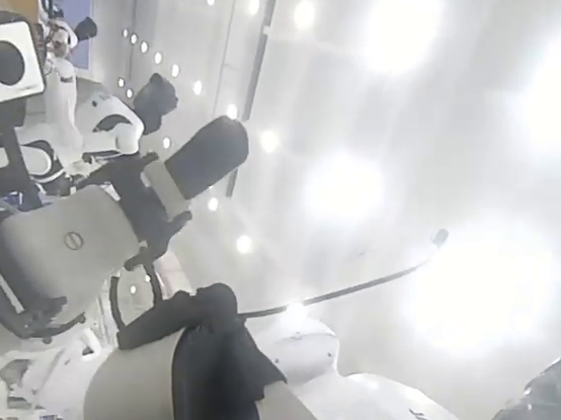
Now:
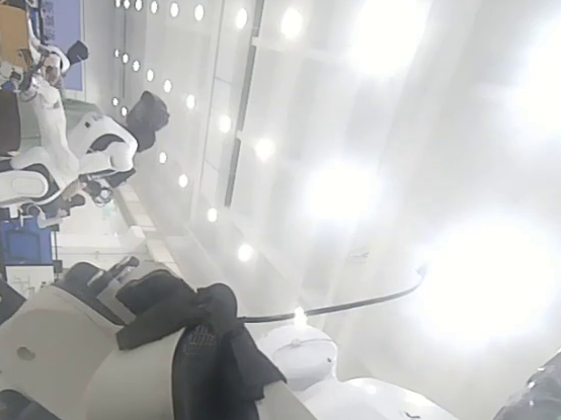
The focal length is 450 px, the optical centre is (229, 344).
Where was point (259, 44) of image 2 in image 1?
[270, 33]
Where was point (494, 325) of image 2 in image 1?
[488, 330]
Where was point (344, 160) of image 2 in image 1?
[349, 157]
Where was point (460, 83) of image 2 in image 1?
[470, 86]
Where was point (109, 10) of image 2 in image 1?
out of view
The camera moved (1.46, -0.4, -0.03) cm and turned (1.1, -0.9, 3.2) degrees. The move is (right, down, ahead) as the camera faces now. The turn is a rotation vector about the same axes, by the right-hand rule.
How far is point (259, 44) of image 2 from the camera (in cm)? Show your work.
In image 1: (270, 33)
Lens distortion: small
Without the rotation = (270, 33) rotated by (-1.1, 0.9, -3.2) degrees = (260, 43)
Shift in x = 260 − 259 = 1 px, too small to triangulate
Depth by eye ≈ 554.8 cm
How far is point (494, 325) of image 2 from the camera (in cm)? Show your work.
In image 1: (488, 330)
Lens distortion: small
Without the rotation = (488, 330) rotated by (-1.1, 0.9, -3.2) degrees = (496, 324)
Shift in x = 496 − 494 = 2 px, too small to triangulate
Depth by eye ≈ 354.6 cm
